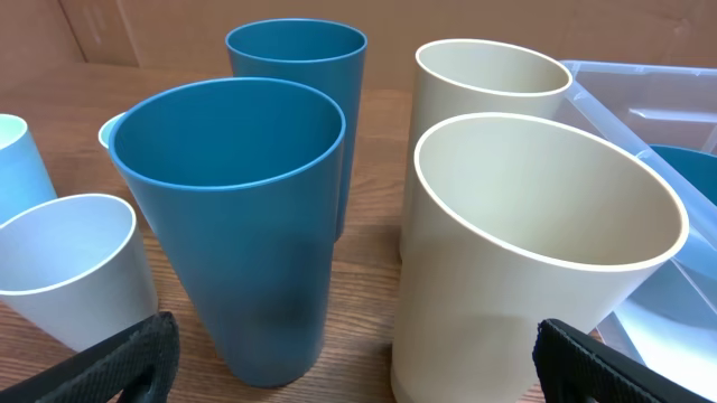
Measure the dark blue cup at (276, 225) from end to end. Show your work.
Actual size ≈ 13.5 cm
Opposite edges: (198, 83), (325, 314)
Apparent size = √((325 − 198)² + (314 − 83)²) = 264 px
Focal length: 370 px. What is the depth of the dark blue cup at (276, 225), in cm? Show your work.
Distance = focal length × actual size ÷ apparent size = 370 × 13.5 ÷ 264 = 18.9 cm
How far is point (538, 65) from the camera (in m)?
0.231
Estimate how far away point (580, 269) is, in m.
0.096
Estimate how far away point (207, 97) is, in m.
0.172
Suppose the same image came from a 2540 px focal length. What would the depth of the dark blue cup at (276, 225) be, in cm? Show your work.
Distance = focal length × actual size ÷ apparent size = 2540 × 13.5 ÷ 264 = 129.9 cm
